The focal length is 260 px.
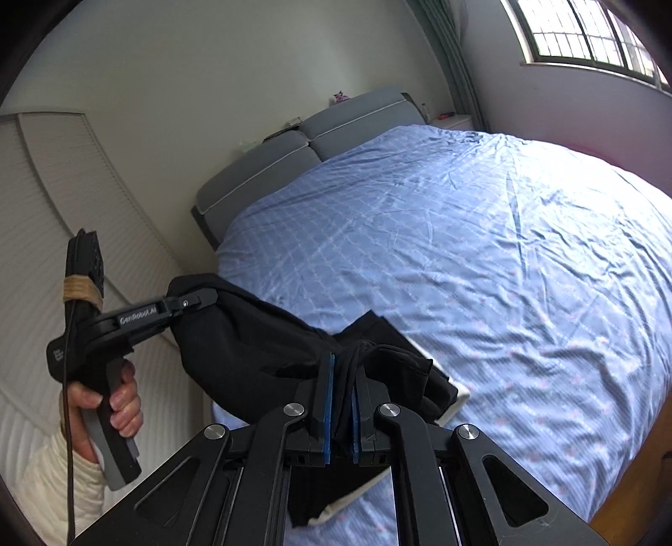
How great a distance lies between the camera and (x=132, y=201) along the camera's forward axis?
149.8cm

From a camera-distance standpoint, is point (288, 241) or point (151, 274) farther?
point (151, 274)

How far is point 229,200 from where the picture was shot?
1586 mm

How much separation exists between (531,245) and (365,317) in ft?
1.491

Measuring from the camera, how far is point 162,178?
156.1 cm

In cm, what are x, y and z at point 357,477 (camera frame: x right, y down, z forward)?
(2.6, 26.7, 29.8)

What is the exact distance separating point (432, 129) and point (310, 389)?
1.878m

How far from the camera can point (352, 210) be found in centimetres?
100.7

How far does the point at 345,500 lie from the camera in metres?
0.323

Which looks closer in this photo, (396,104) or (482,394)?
(482,394)

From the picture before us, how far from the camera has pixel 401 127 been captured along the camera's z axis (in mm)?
1476

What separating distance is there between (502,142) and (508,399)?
49.81 inches

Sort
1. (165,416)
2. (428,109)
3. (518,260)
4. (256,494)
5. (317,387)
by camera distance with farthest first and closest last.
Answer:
(428,109) → (165,416) → (518,260) → (317,387) → (256,494)

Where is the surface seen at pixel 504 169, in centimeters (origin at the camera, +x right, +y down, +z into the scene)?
(65.0, -47.4, 78.9)

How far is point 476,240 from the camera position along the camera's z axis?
0.600 metres

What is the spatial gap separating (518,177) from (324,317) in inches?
33.16

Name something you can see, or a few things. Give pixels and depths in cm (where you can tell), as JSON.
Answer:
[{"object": "black pants", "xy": [252, 348]}, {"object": "bed", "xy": [483, 260], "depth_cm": 54.8}]

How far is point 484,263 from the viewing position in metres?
0.541
